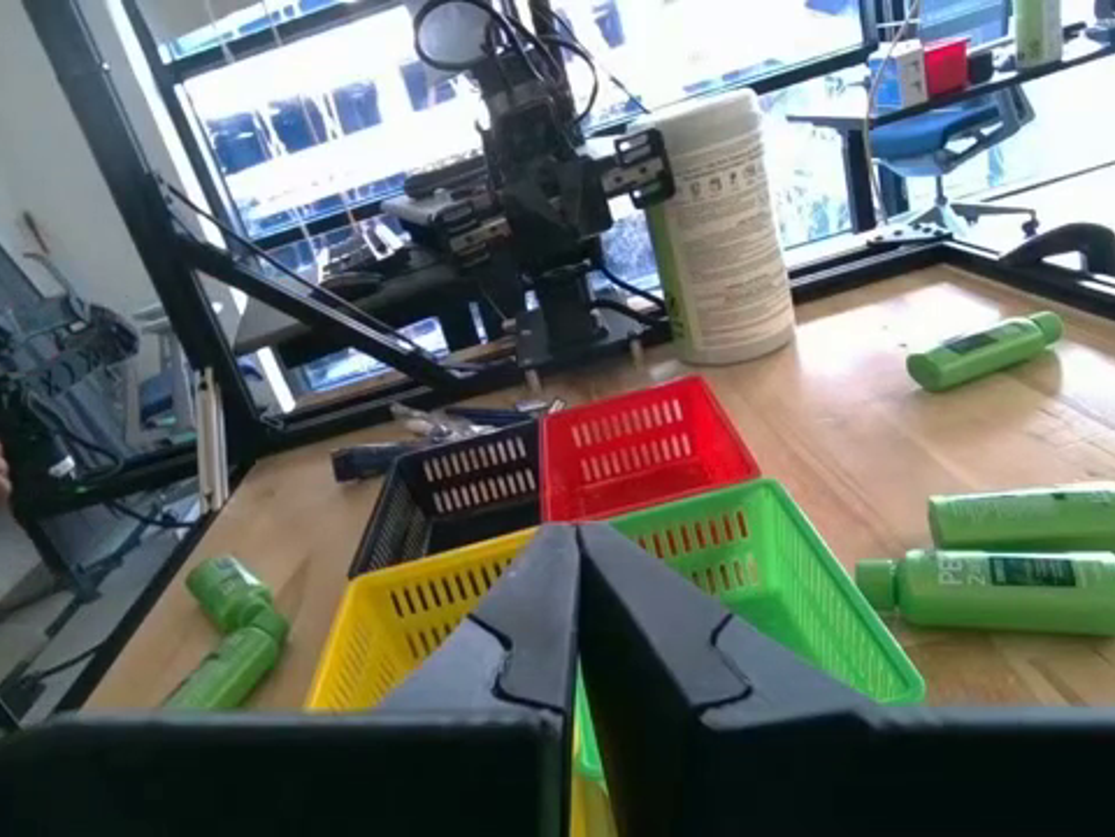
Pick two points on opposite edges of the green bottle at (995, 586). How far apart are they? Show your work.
Physical span ~ 3.1 cm
Edges: (994, 629), (996, 554)
Apparent span = sqrt((996 - 994)**2 + (629 - 554)**2) = 75 px
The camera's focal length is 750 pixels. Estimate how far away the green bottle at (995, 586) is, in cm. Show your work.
Depth = focal length * physical span / apparent span = 750 * 3.1 / 75 = 31.0 cm
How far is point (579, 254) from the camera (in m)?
0.717
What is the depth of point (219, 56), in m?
3.381
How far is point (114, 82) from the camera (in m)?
0.669
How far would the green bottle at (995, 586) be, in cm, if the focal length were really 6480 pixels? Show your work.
Depth = focal length * physical span / apparent span = 6480 * 3.1 / 75 = 267.8 cm
